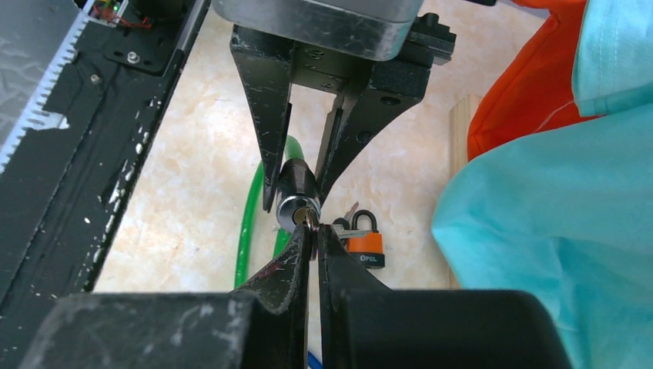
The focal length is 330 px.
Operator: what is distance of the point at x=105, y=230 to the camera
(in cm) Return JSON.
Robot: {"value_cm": 35.5}
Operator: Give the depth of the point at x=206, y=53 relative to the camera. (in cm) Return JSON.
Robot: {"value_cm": 44.4}
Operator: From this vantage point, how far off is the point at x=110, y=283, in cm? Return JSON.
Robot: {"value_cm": 34.3}
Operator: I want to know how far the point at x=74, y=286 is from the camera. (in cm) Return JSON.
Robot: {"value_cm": 33.4}
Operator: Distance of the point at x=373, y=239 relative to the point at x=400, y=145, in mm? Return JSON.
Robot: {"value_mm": 149}
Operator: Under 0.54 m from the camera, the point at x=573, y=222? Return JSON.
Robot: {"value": true}
